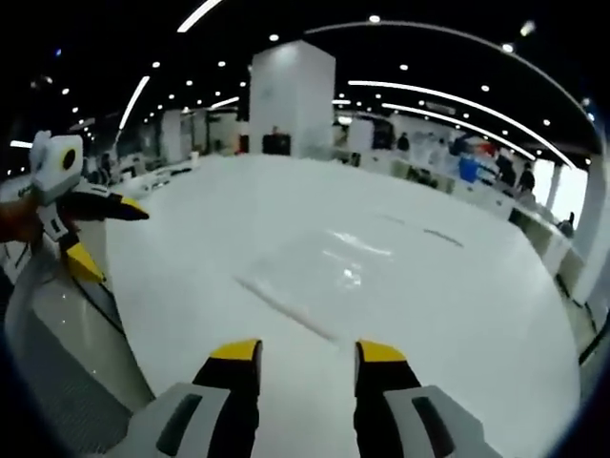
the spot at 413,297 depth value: 24.0 cm.
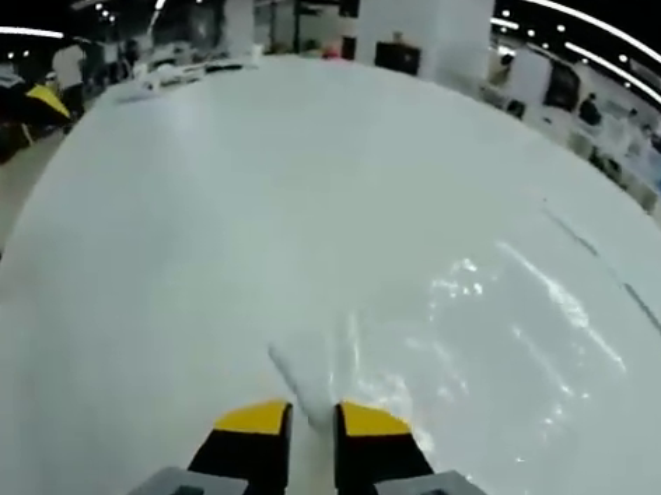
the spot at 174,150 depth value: 28.8 cm.
